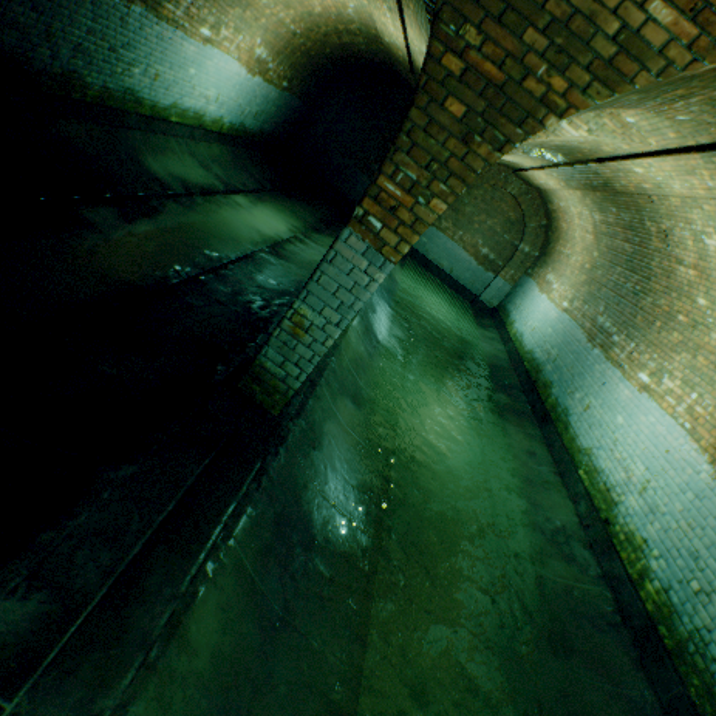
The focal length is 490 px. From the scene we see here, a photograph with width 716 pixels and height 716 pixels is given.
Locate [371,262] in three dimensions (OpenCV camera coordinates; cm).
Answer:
(11, -70, 352)

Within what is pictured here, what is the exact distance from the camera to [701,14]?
84.8 inches

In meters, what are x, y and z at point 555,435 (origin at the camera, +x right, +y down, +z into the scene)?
(3.67, 1.39, 9.09)

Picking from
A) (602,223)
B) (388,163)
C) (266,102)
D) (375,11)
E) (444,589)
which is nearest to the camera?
(388,163)

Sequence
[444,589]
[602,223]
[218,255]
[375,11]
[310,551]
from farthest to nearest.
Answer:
[602,223]
[375,11]
[218,255]
[444,589]
[310,551]

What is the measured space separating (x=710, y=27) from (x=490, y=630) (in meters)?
4.97

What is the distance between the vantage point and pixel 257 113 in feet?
42.8

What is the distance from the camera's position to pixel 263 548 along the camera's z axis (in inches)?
138

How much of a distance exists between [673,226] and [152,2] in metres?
8.63

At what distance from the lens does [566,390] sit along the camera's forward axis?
32.6ft

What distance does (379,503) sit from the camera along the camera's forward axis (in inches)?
201

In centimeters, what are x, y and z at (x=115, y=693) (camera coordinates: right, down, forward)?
(-101, 139, 226)

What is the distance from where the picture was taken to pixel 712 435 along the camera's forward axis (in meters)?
6.05

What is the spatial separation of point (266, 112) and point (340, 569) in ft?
42.7

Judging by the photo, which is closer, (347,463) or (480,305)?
(347,463)

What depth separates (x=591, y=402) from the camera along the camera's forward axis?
349 inches

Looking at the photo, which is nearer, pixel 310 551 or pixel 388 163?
pixel 388 163

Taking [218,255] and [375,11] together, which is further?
[375,11]

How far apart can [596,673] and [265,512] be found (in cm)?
373

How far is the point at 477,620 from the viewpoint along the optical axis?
4844 mm

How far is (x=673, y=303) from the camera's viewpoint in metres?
7.86

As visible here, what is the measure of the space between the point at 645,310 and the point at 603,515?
3982 millimetres

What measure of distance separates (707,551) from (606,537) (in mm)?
1368
